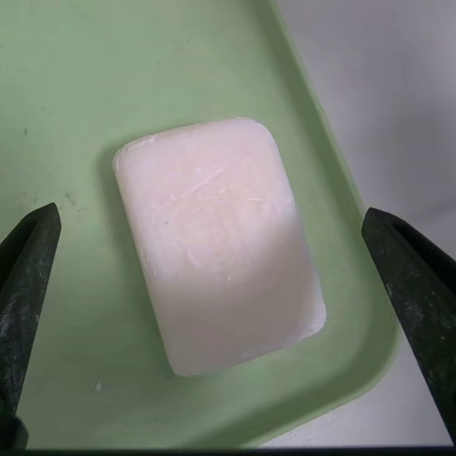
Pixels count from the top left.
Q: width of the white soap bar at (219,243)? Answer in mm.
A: 60 millimeters or so.
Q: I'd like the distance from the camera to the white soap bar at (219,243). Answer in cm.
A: The white soap bar at (219,243) sits about 14.2 centimeters away.
